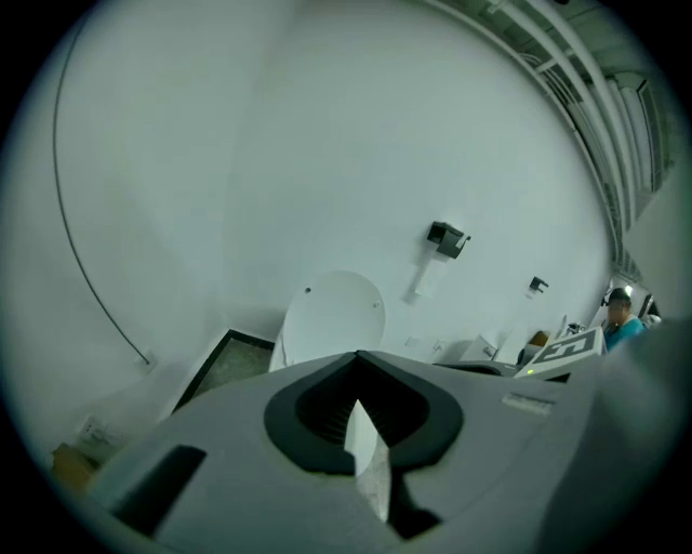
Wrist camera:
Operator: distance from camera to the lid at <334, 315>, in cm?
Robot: 56.2 centimetres
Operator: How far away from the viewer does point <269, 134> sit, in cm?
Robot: 53.7 centimetres
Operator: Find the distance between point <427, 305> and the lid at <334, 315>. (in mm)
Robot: 628 millimetres
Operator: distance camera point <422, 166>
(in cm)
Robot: 61.9 centimetres
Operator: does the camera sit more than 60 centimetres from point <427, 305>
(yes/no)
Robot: yes
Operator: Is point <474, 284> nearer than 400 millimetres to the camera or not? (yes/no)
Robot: no
